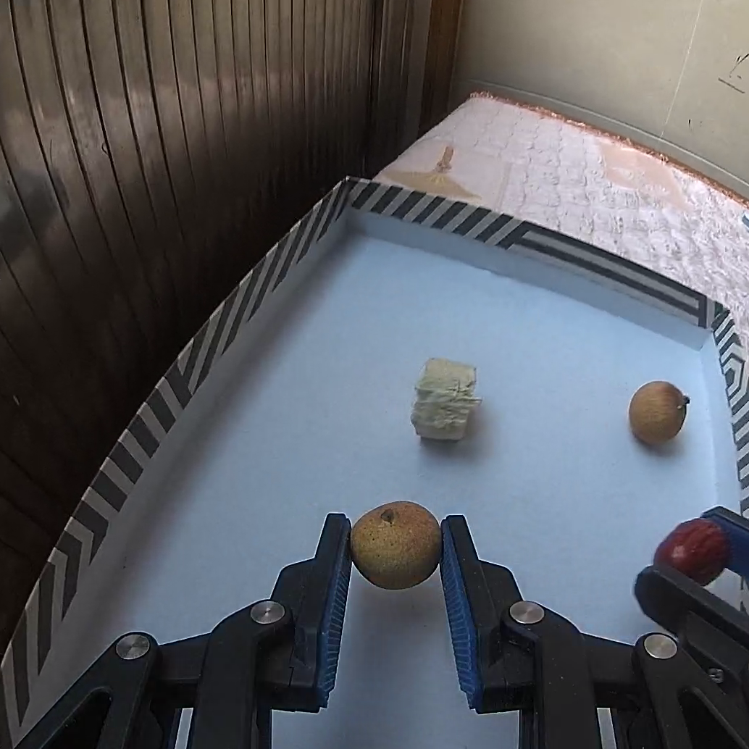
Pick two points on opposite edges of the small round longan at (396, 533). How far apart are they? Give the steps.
True size ≈ 2.3 cm
Endpoints: (396, 501), (396, 590)
Apparent size = 590 − 501 = 89 px
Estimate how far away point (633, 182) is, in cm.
35.2
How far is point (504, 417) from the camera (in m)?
0.176
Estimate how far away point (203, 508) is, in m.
0.144
